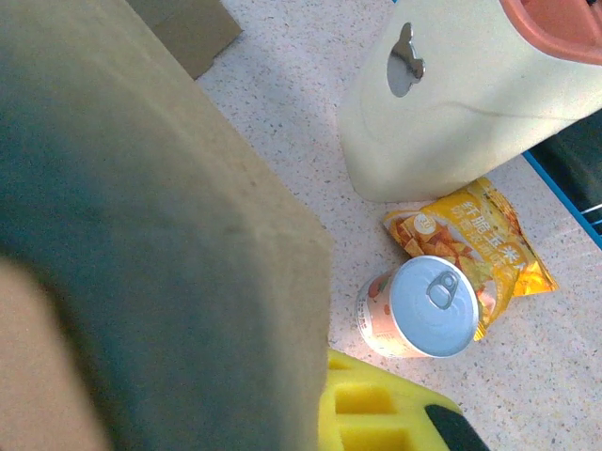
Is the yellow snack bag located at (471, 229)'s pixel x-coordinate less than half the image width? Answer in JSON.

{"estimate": "no"}

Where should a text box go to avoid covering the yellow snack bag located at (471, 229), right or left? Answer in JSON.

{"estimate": "left"}

